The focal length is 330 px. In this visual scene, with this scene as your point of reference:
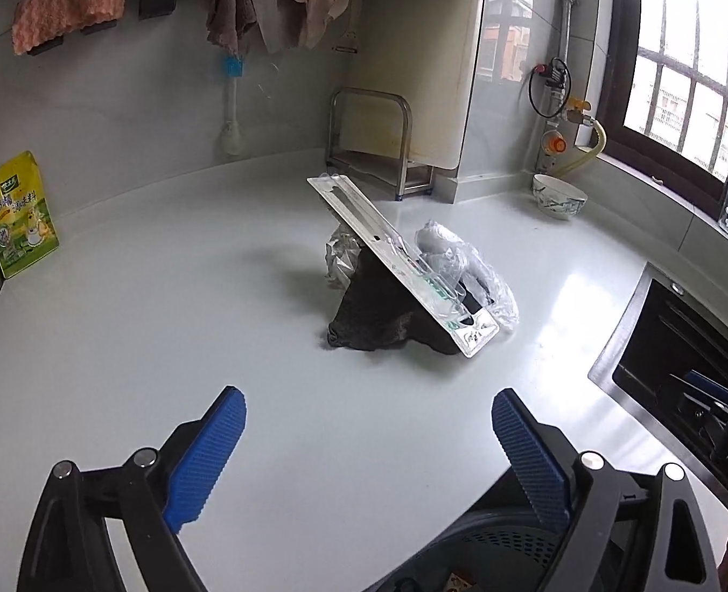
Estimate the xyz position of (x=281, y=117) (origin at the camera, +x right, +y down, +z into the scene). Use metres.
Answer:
(-0.149, -0.323, 0.521)

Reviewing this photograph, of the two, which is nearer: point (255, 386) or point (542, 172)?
point (255, 386)

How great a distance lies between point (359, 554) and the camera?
5.54 inches

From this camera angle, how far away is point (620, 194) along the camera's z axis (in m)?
0.52

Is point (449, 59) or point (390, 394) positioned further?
point (449, 59)

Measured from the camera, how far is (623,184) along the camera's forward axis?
50.4 cm

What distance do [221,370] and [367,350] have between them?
117mm

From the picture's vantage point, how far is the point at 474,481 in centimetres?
17.9

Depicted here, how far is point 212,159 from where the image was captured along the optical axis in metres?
0.49

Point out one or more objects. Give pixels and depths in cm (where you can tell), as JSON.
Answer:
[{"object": "long clear blister pack", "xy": [401, 257]}, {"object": "crumpled clear plastic bag", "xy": [470, 260]}, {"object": "cutting board", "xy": [374, 144], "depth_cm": 51.3}, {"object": "grey perforated bin", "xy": [498, 543]}, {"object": "yellow pouch", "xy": [19, 214]}]

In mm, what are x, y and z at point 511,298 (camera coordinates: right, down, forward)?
(145, 2, 303)

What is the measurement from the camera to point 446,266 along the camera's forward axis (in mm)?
300

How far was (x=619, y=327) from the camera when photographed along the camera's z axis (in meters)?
0.31

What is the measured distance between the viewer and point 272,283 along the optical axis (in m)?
0.32

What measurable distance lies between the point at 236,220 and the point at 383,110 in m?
0.28

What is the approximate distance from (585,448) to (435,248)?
22.7cm

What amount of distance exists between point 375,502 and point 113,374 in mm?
226

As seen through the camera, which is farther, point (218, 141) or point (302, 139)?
point (302, 139)
